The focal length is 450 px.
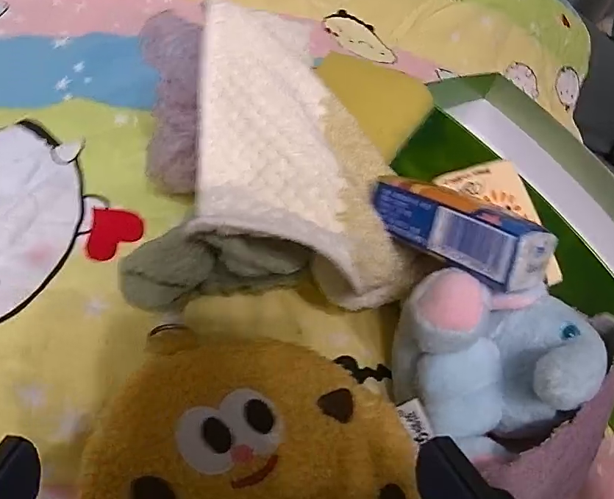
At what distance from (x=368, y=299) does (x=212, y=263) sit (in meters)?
0.068

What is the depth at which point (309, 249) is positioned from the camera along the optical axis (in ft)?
0.592

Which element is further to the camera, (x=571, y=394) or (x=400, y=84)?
(x=400, y=84)

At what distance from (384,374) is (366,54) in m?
0.387

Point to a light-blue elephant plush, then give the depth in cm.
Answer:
[504,354], 16.9 cm

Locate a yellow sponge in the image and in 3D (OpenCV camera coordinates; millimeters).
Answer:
(372,89), at (41, -96, 257)

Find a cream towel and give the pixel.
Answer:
(262, 148)

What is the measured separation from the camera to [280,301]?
0.216 metres

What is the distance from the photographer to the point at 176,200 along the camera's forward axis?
0.776 ft

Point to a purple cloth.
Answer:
(173, 104)

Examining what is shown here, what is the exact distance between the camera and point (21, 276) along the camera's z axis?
0.575ft

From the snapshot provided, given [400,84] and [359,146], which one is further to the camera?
[400,84]

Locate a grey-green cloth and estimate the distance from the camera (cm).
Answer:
(188, 266), 16.0 cm

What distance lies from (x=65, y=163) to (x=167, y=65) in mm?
90

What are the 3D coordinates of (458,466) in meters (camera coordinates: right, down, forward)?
(0.036, 0.047, 0.091)

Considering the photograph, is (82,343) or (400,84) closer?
(82,343)

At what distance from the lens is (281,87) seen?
0.184 meters

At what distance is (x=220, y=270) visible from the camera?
0.579 ft

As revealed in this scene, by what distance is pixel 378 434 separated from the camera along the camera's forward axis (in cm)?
14.9

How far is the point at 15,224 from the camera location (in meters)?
0.189

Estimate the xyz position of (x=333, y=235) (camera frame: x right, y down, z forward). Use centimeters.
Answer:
(0.9, -0.5, 16.0)

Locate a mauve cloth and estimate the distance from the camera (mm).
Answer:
[578,427], 147 mm

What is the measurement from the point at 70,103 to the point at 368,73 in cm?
19.1
